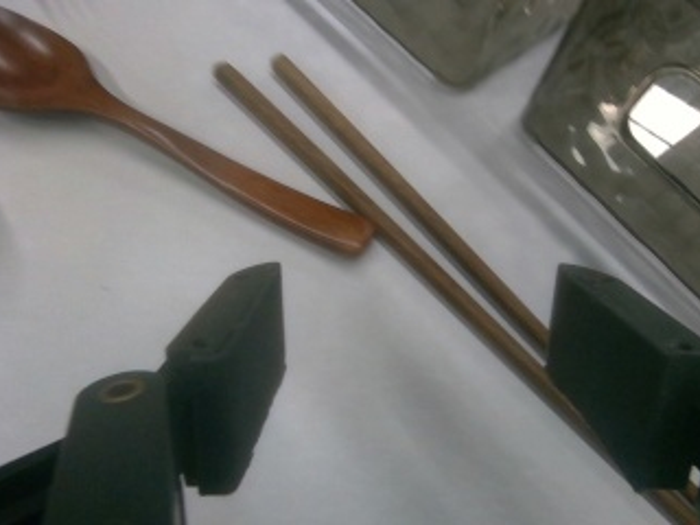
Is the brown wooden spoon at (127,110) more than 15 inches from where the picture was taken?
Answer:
No
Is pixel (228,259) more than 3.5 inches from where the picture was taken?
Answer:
Yes
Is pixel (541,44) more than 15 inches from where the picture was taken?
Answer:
No
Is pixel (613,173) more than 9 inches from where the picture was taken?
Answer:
No
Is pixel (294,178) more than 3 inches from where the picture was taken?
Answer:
Yes
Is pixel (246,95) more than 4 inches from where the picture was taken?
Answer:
Yes
